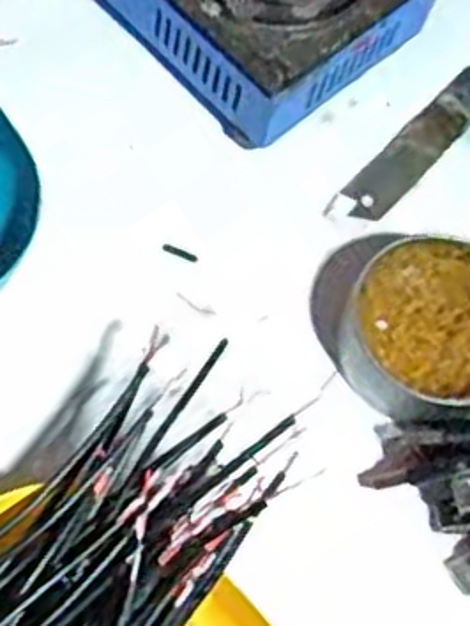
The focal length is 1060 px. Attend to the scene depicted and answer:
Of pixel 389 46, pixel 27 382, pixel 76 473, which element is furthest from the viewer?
pixel 389 46

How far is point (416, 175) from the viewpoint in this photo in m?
0.43

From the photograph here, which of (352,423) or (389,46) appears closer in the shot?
(352,423)

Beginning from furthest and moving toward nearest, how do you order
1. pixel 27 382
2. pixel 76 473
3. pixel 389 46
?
pixel 389 46 > pixel 27 382 > pixel 76 473

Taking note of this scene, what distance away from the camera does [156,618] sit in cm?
31.2

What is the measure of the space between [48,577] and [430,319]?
16.9cm

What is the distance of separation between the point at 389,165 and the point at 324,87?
0.04m

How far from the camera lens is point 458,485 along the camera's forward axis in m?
0.35

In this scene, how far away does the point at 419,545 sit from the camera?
1.202 ft

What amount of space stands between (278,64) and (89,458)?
6.33 inches

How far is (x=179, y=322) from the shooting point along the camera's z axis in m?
0.39

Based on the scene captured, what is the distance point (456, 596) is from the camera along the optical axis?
36.0 centimetres

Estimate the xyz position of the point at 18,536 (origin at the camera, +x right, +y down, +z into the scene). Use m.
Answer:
(-0.065, 0.068, 0.314)

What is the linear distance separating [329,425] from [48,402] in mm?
100

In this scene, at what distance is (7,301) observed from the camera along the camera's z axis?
37.6 cm

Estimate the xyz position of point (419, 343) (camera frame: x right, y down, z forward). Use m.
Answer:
(0.066, 0.011, 0.389)

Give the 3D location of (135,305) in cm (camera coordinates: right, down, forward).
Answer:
(-3.7, -0.3, 38.9)

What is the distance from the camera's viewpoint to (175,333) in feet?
1.28

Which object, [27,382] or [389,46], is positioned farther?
[389,46]

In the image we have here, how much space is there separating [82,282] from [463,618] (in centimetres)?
17.6

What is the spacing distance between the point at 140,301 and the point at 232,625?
0.12 meters

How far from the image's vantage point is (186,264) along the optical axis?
399 mm
